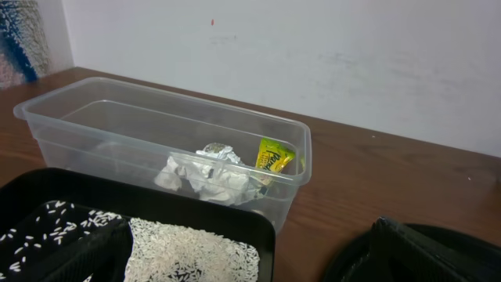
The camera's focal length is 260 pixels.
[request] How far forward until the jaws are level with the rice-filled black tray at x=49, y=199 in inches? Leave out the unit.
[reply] 6.1
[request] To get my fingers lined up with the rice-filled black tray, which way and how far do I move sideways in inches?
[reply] left 9.1
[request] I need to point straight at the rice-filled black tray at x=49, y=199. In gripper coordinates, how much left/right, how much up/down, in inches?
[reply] left 9.1, down 4.4
